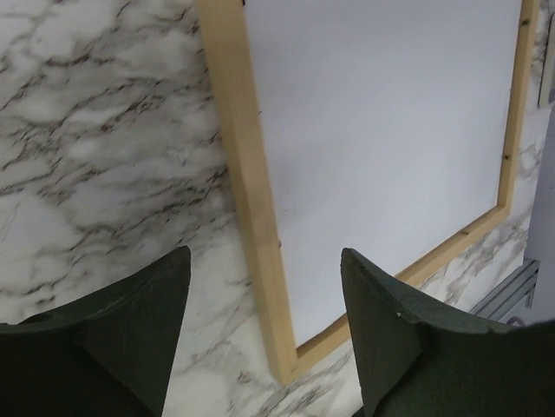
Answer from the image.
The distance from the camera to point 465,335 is 0.050 m.
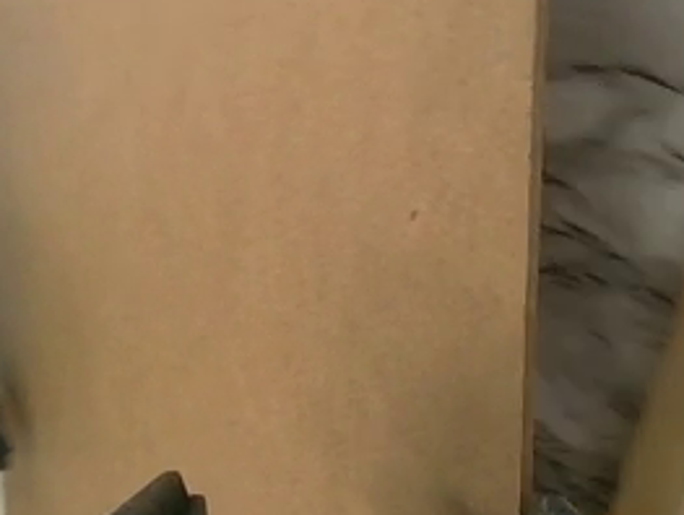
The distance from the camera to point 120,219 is 0.296 m.
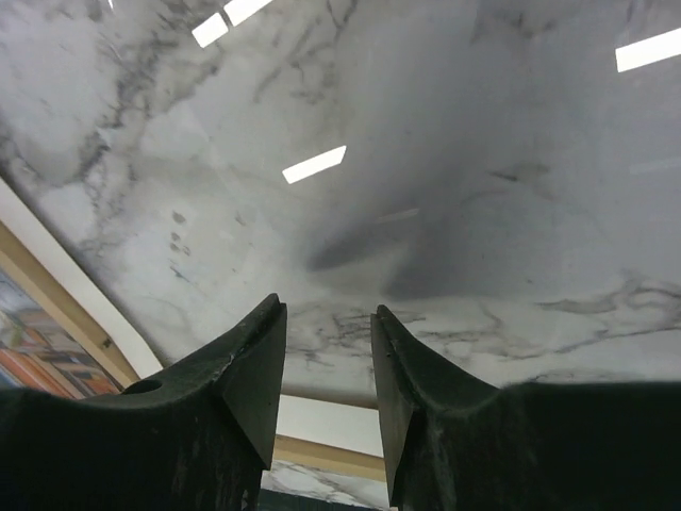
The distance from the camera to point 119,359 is 0.256 m.
